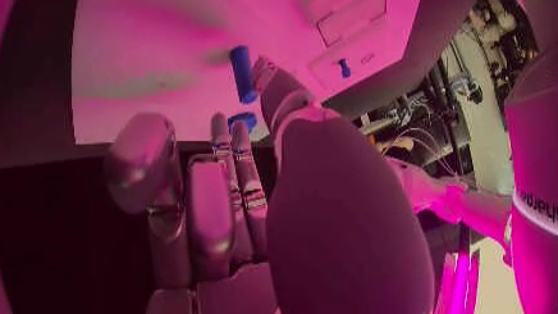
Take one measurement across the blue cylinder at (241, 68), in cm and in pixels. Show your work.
Real span ≈ 4.4 cm
Endpoints: (237, 46), (249, 103)
Span in the image = √((249 − 237)² + (103 − 46)²) = 58 px
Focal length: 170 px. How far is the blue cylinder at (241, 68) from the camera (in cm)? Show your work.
Depth = focal length × real span ÷ span in the image = 170 × 4.4 ÷ 58 = 12.9 cm
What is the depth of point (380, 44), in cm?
20.8
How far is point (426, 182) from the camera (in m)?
0.381
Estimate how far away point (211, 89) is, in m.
0.181
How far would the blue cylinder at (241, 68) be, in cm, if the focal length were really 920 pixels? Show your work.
Depth = focal length × real span ÷ span in the image = 920 × 4.4 ÷ 58 = 69.8 cm
